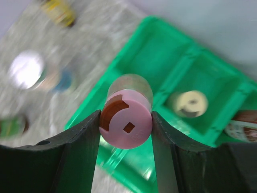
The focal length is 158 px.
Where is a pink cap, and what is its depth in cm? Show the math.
Location: (127, 129)
Edges: (126, 89), (126, 148)
Apparent size = 148 - 89 = 59 px
Physical size ≈ 5.2 cm
Depth = focal length × physical size / apparent size = 158 × 5.2 / 59 = 13.9 cm
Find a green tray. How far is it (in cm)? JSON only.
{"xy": [160, 44], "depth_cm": 39.2}
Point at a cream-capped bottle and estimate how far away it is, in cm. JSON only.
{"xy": [189, 103], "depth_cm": 27.4}
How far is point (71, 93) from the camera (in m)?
0.403
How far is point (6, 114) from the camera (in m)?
0.409
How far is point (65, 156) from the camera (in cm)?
6.7
